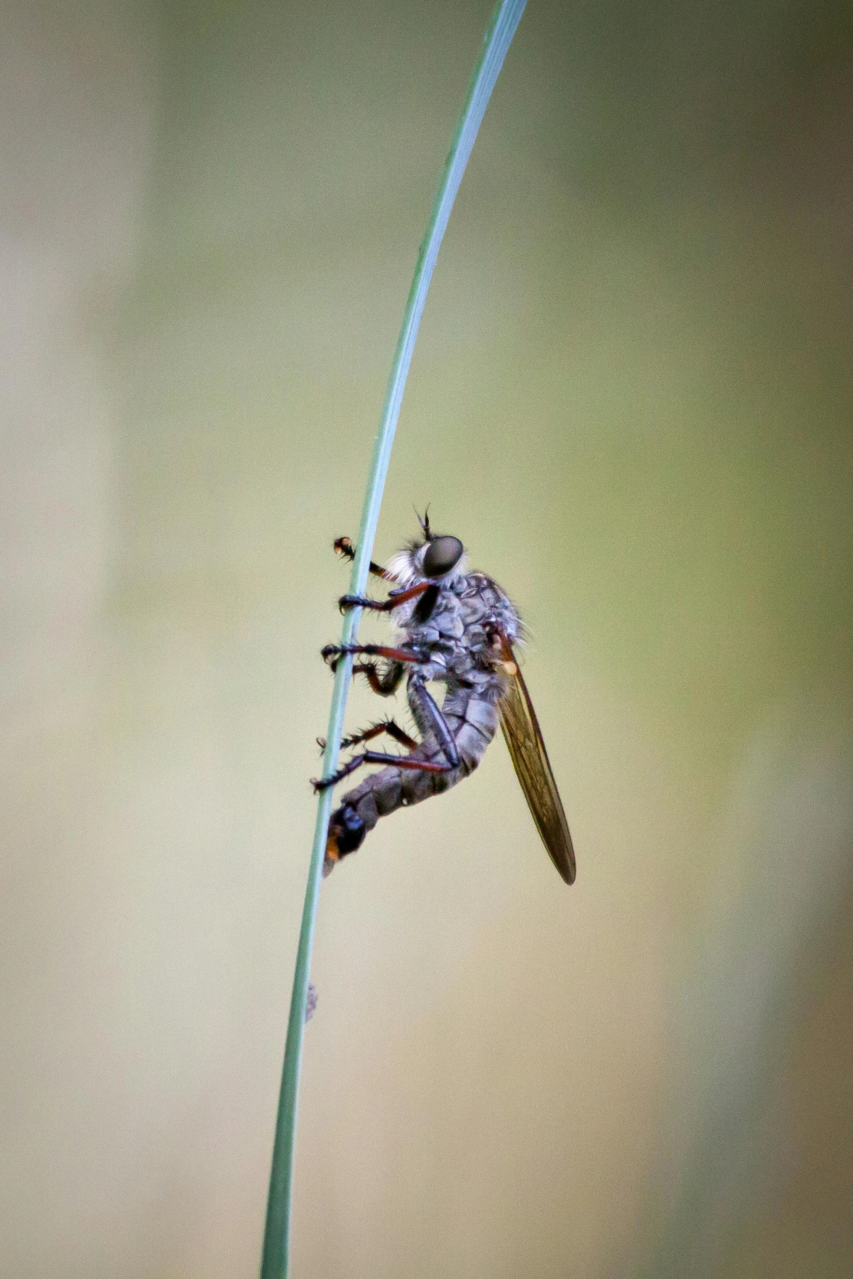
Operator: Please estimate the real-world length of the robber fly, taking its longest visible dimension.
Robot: It comes to about 1.8 centimetres.
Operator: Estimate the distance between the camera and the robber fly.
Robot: Looks like 4.6 centimetres.
